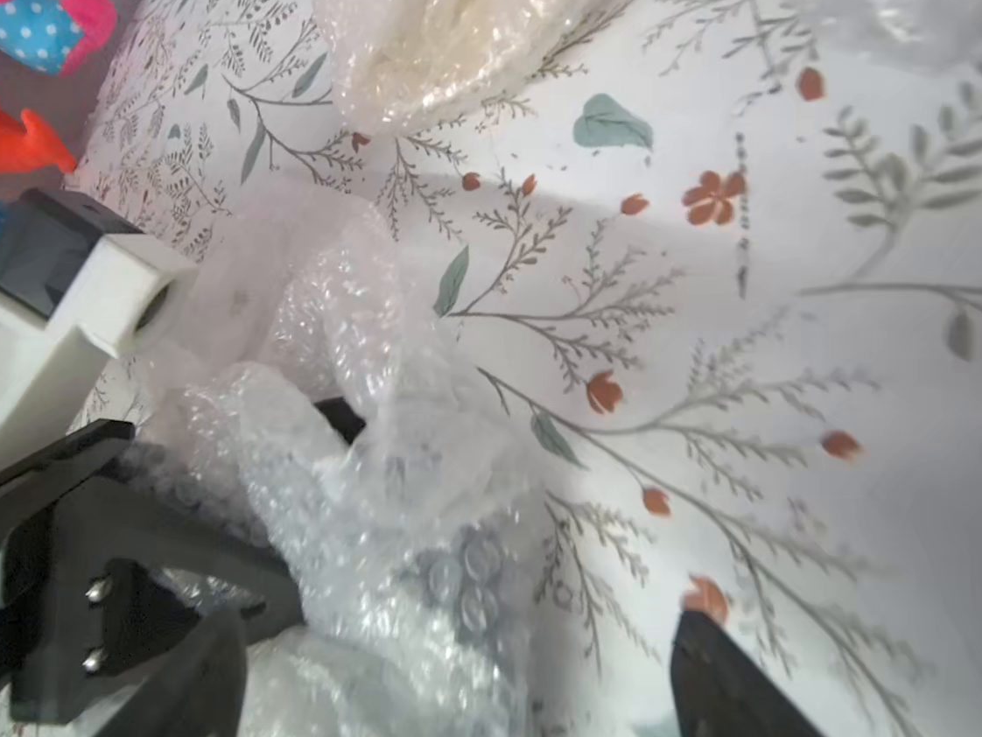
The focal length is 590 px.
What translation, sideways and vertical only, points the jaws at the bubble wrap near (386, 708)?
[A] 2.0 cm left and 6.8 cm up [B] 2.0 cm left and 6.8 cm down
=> B
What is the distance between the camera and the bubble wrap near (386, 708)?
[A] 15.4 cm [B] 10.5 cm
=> A
